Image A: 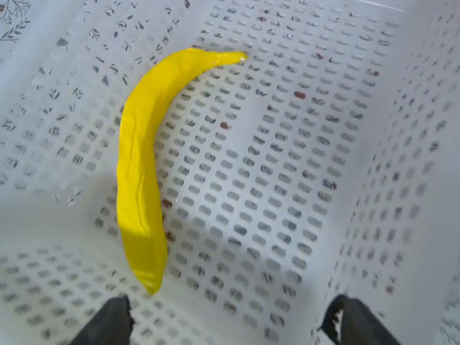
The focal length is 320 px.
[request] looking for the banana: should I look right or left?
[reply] left
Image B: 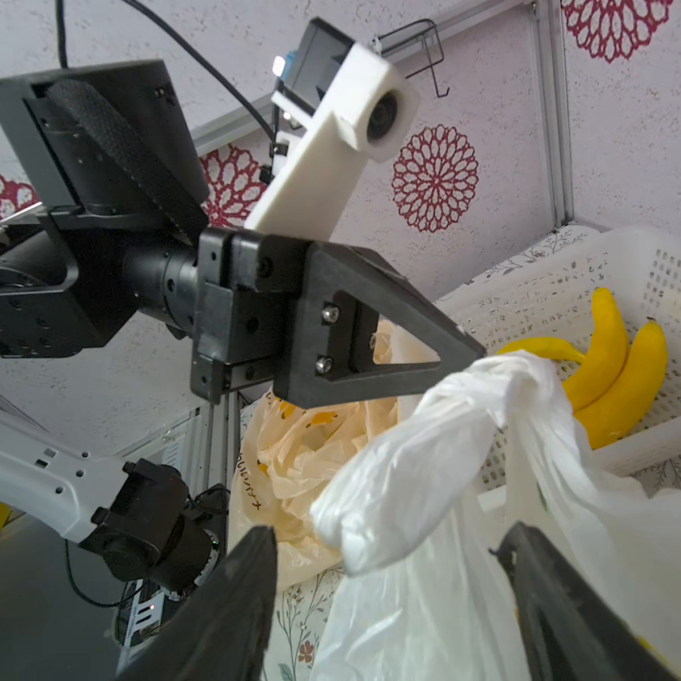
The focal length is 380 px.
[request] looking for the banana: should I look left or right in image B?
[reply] right
